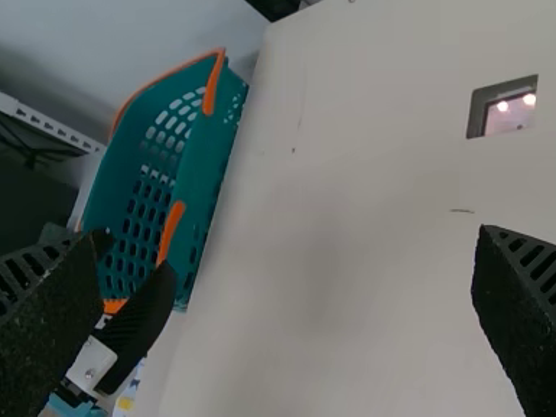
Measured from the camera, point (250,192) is 71.6 cm away.
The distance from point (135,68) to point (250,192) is 58.4 cm.
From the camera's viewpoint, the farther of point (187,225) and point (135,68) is point (135,68).
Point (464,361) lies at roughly 42.1 cm from the camera.
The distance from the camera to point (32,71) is 130.3 cm.
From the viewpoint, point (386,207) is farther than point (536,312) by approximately 45.4 cm.
